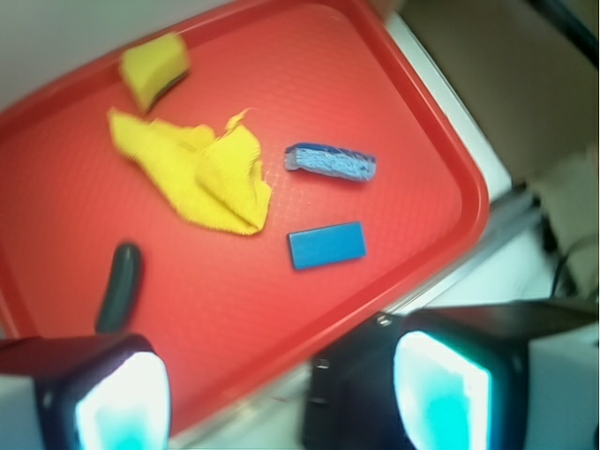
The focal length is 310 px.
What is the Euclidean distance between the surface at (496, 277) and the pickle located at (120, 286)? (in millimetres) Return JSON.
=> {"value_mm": 332}
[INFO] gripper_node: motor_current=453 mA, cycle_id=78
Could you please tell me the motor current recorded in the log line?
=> The recorded motor current is 453 mA.
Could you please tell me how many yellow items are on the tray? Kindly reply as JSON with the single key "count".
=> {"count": 2}
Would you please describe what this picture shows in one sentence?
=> A red tray holds a crumpled yellow cloth, a yellow block, a blue block, a light blue wrapped-looking item and a dark green elongated object, with the gripper's fingers visible at the bottom edge.
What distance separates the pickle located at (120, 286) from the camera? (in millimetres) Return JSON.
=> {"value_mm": 226}
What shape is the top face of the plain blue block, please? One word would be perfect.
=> Rectangle
